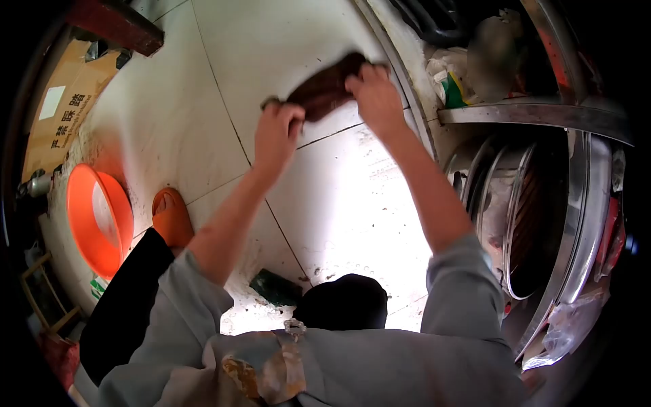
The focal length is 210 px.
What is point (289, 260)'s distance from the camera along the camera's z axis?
50.8cm

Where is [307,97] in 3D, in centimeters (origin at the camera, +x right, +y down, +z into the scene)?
(-2.4, -17.7, 32.3)

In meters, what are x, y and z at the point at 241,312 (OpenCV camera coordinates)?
(-0.243, 0.335, 0.531)

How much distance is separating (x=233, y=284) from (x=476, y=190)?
63.1cm

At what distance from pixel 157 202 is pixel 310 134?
0.410 meters

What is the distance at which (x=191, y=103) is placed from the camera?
0.381 meters

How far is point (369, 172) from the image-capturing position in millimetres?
481

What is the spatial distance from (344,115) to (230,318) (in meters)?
0.655

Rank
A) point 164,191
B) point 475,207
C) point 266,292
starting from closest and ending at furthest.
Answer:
point 475,207, point 164,191, point 266,292

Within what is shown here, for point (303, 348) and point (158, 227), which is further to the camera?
point (158, 227)

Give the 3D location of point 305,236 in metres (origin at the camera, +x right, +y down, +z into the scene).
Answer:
(-0.040, 0.085, 0.502)

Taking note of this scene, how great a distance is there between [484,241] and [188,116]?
26.56 inches

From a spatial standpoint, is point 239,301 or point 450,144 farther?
point 239,301

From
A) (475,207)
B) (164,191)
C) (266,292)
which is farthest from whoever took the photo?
(266,292)

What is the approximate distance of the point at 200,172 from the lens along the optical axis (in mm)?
426

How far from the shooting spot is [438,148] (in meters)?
0.402

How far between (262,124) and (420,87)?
0.339 meters

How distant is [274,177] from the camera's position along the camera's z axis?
0.295 metres

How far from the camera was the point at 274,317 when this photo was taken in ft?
1.779

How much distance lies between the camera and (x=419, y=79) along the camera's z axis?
361 millimetres

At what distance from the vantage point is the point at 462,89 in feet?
1.003

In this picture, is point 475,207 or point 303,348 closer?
point 303,348

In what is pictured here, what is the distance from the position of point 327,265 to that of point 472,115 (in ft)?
1.570
